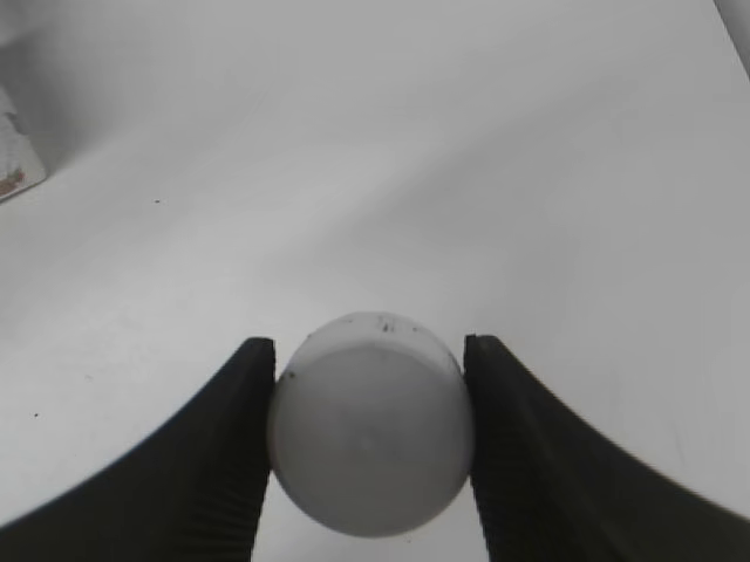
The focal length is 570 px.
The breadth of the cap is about 3.8 centimetres.
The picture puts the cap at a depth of 10.6 centimetres.
